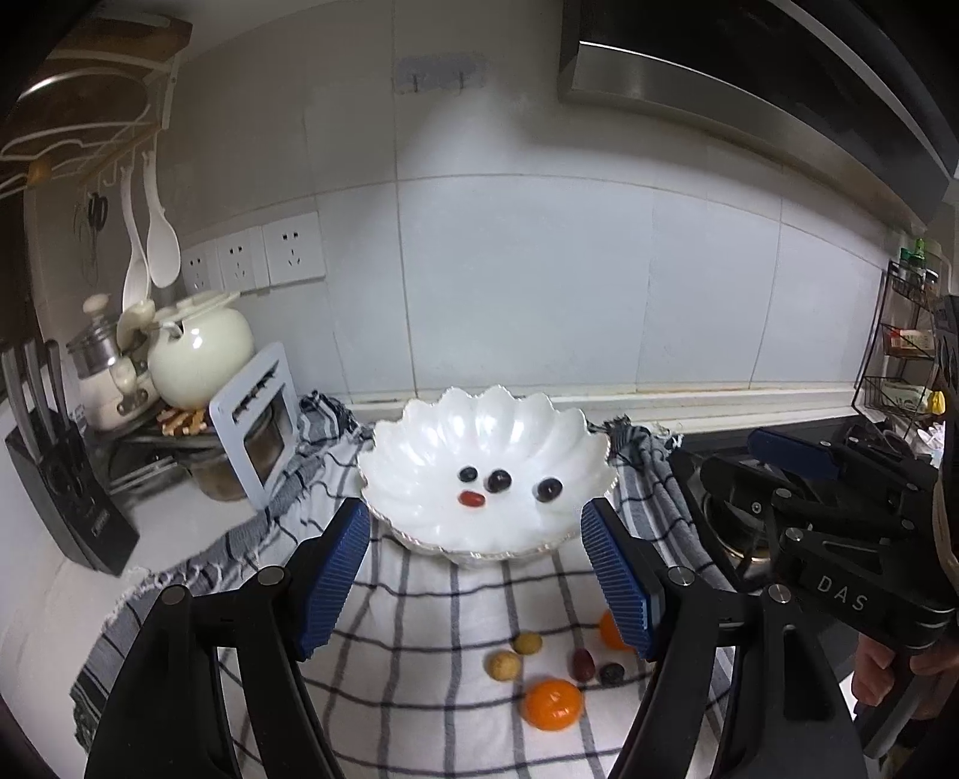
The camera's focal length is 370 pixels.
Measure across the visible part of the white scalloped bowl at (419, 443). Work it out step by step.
Actual size: about 27.1 cm
Edge pixels: (362, 480), (615, 470)
Size in pixels = sqrt((615 - 362)^2 + (480 - 470)^2) = 253 px
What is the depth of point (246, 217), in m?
0.384
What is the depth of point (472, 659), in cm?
25.8
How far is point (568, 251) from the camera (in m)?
0.432
